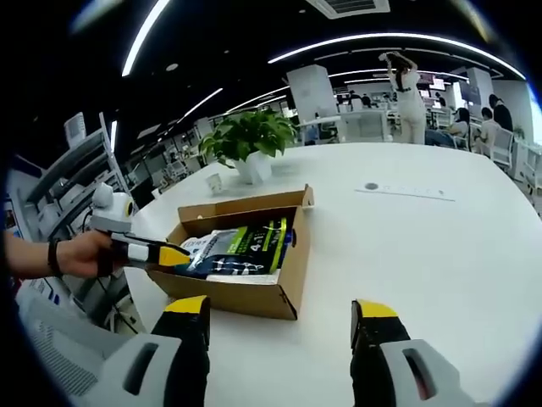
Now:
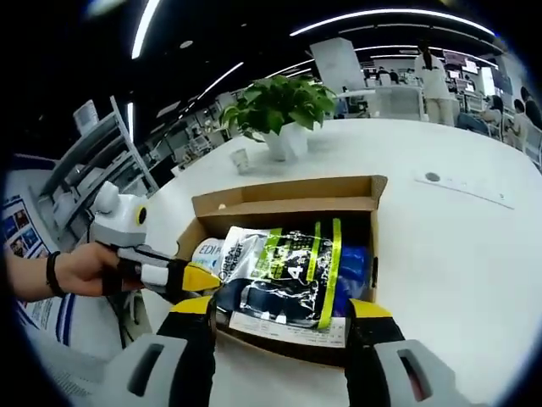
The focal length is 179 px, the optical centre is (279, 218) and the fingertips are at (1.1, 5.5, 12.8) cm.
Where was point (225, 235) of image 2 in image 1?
[203, 235]
